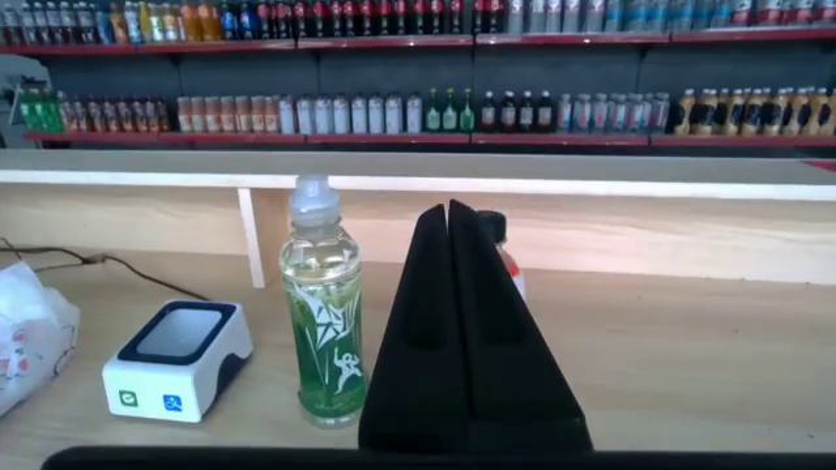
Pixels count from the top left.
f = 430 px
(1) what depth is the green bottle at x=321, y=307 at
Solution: 29.9 centimeters.
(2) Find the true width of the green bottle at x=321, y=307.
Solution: 5.2 centimeters.
